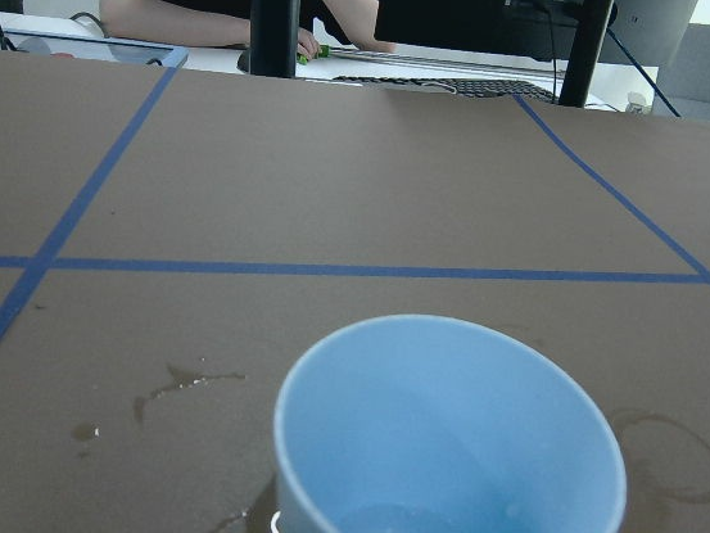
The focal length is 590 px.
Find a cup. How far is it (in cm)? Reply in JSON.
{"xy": [450, 430], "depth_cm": 18.2}
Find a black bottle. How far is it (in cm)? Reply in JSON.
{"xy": [274, 12], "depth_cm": 85.6}
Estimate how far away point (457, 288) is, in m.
0.34
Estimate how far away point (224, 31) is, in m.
1.15
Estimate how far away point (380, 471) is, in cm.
18.9
